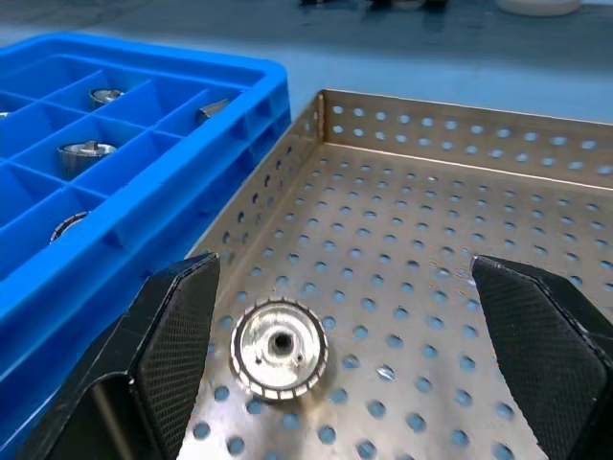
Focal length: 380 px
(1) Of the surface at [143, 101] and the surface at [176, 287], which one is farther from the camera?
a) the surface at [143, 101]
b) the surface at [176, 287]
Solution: a
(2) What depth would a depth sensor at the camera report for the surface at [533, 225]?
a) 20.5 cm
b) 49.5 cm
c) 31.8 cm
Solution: a
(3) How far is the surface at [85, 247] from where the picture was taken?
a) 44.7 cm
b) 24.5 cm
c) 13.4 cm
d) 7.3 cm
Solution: c
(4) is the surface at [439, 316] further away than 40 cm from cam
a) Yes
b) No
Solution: b
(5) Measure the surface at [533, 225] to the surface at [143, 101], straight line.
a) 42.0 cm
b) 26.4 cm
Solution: b
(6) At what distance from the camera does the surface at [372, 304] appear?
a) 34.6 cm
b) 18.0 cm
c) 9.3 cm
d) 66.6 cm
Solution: b
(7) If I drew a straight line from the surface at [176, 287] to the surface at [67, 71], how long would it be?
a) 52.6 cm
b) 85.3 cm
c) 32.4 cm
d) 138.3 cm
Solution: c
